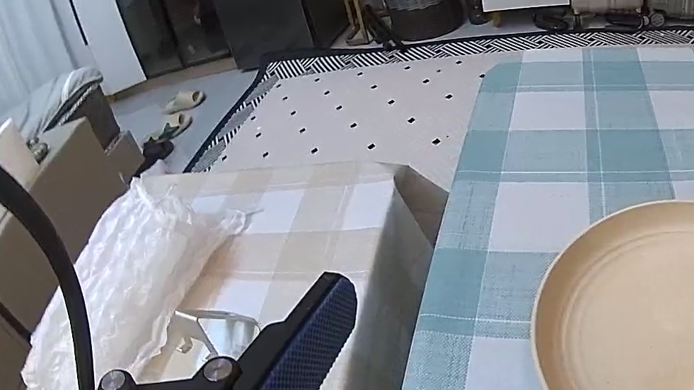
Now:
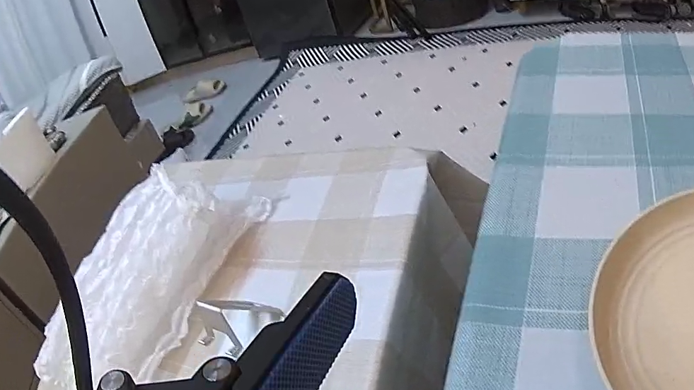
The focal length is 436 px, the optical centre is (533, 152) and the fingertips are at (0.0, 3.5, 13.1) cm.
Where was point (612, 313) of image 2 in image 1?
[557, 323]
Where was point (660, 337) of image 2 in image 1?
[603, 347]
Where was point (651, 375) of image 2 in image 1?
[593, 383]
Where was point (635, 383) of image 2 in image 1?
out of view
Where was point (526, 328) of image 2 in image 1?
[476, 337]
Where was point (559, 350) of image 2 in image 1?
[506, 357]
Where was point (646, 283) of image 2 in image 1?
[590, 295]
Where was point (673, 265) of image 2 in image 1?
[617, 277]
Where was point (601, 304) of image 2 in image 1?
[546, 315]
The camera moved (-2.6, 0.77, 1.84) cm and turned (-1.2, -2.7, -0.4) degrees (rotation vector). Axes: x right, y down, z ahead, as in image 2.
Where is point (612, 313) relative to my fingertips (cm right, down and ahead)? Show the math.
In image 1: (557, 323)
Lens distortion: too large to triangulate
Estimated depth ≈ 29.5 cm
Right of the camera ≈ 5.7 cm
Down from the camera ≈ 11.6 cm
Offset = (right, down, depth) − fingertips = (5.7, 11.6, 29.5) − (0.0, 3.5, 13.1) = (5.7, 8.1, 16.4) cm
Between the fingers? no
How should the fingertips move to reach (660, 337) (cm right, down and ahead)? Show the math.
In image 1: (603, 347)
Lens distortion: too large to triangulate
Estimated depth ≈ 28.5 cm
Right of the camera ≈ 9.2 cm
Down from the camera ≈ 13.4 cm
Offset = (right, down, depth) − fingertips = (9.2, 13.4, 28.5) − (0.0, 3.5, 13.1) = (9.2, 9.9, 15.4) cm
Between the fingers? no
